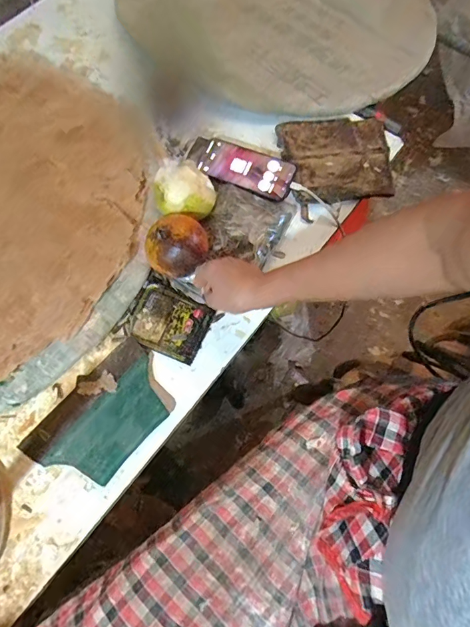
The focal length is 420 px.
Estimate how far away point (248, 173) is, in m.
0.692
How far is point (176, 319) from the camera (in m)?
0.605
